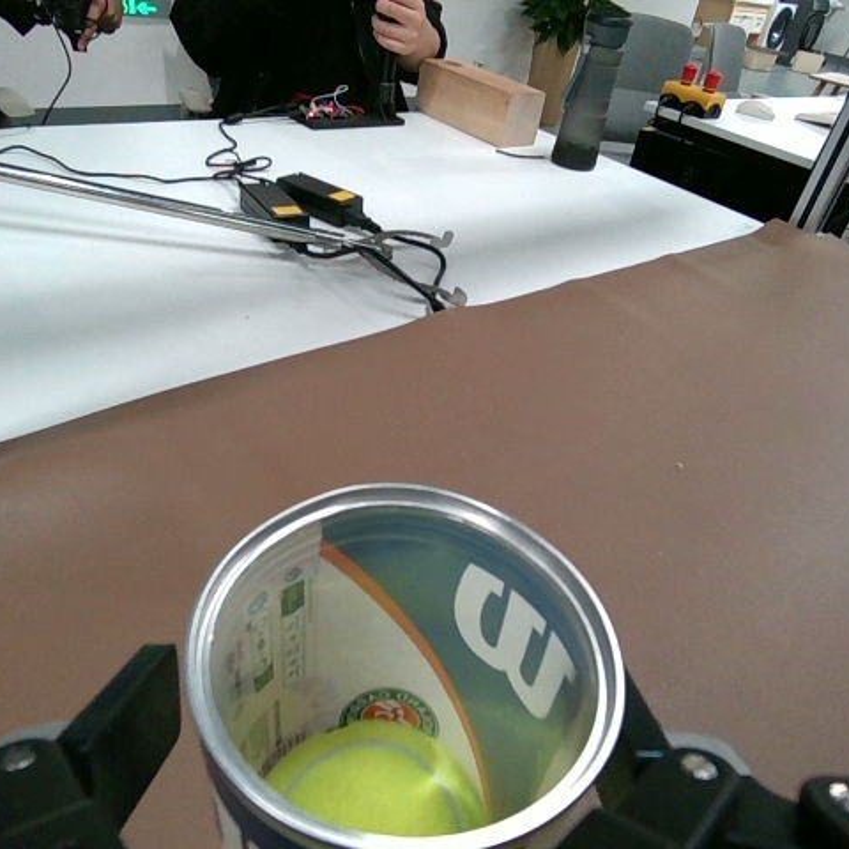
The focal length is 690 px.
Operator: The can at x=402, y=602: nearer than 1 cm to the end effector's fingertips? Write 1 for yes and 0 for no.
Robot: 0
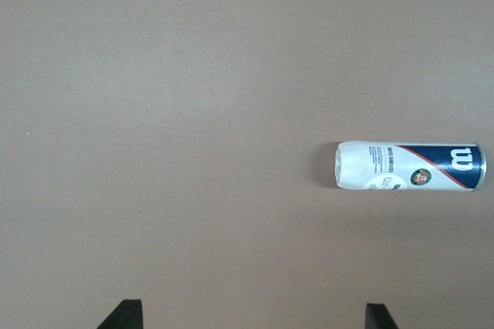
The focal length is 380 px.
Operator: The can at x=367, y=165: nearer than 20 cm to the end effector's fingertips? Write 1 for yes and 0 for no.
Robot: 0
